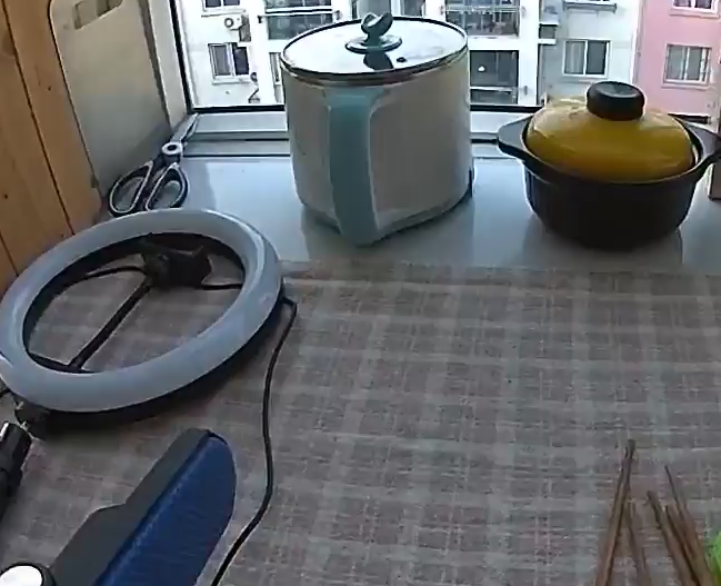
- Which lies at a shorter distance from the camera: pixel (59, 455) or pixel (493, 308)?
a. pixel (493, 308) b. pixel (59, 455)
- b
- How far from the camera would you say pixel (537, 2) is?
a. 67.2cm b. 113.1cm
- a
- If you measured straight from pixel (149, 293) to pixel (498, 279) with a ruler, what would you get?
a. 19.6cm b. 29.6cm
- b
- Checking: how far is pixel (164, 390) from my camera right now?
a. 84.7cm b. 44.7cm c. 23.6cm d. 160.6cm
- b
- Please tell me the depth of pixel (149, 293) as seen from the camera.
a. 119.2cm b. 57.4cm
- b
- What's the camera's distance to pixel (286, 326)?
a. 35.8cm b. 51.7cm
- b
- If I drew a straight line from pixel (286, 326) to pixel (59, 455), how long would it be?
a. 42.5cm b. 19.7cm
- b
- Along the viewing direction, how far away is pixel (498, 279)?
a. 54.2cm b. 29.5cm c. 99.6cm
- a
